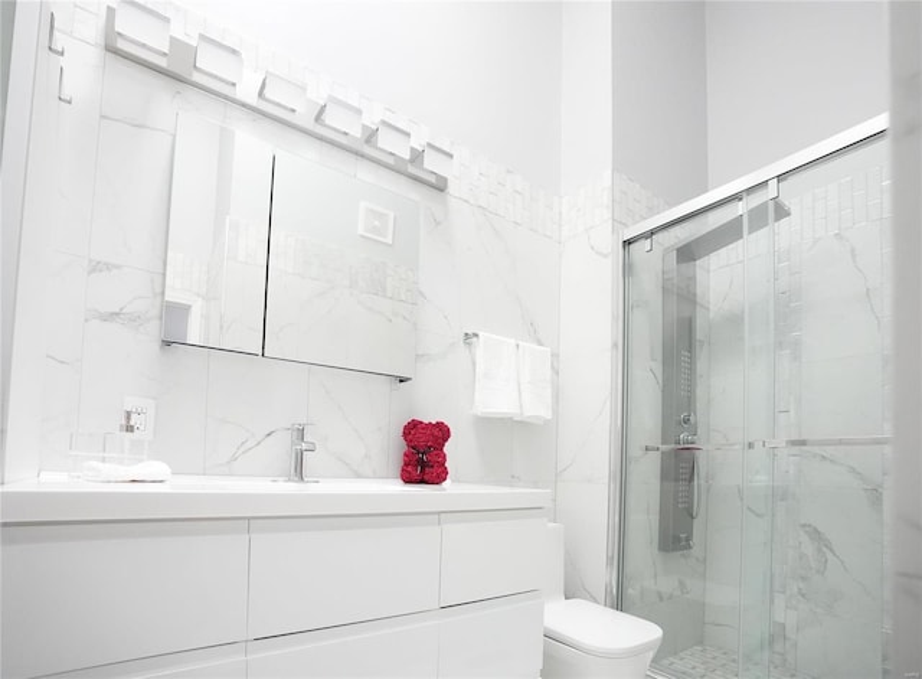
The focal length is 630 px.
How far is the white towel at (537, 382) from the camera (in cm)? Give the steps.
Endpoints: (533, 344), (536, 423)
Actual size ≈ 31.1 cm
Size in the image = sqrt((536 - 533)^2 + (423 - 344)^2) = 79 px
Depth = focal length * actual size / size in the image = 630 * 31.1 / 79 = 248.0 cm
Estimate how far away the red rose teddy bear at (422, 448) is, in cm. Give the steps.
Endpoints: (425, 420), (425, 484)
Actual size ≈ 20.9 cm
Size in the image = 484 - 420 = 64 px
Depth = focal length * actual size / size in the image = 630 * 20.9 / 64 = 205.7 cm
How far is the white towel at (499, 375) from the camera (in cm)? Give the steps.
Endpoints: (496, 335), (496, 418)
Actual size ≈ 31.0 cm
Size in the image = 418 - 335 = 83 px
Depth = focal length * actual size / size in the image = 630 * 31.0 / 83 = 235.3 cm
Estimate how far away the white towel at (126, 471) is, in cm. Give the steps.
Endpoints: (81, 471), (171, 471)
Actual size ≈ 19.4 cm
Size in the image = 171 - 81 = 90 px
Depth = focal length * actual size / size in the image = 630 * 19.4 / 90 = 135.8 cm
